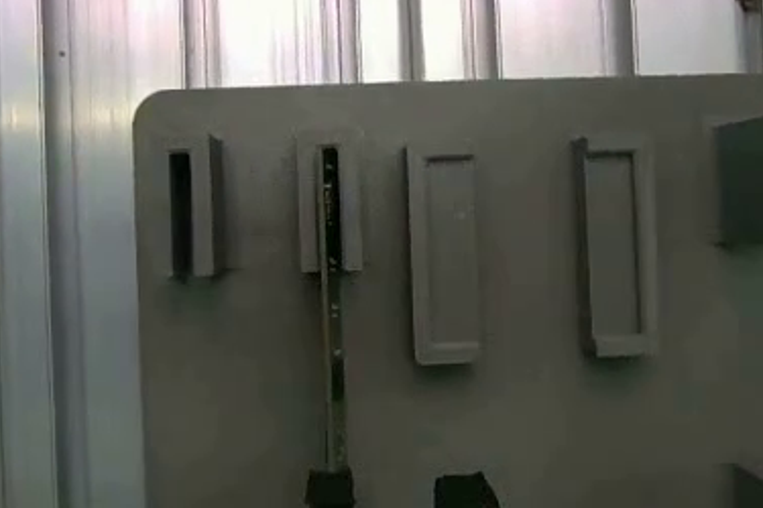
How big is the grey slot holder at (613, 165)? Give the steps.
Real span: about 5.8 cm
Opposite edges: (611, 134), (622, 356)
Span in the image = sqrt((622 - 611)^2 + (356 - 134)^2) = 222 px
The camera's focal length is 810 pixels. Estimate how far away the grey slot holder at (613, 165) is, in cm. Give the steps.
Distance = focal length * real span / span in the image = 810 * 5.8 / 222 = 21.2 cm
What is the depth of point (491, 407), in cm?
21.9
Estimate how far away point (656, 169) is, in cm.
22.2
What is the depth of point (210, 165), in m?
0.20
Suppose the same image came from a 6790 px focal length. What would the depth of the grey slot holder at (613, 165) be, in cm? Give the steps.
Distance = focal length * real span / span in the image = 6790 * 5.8 / 222 = 177.4 cm
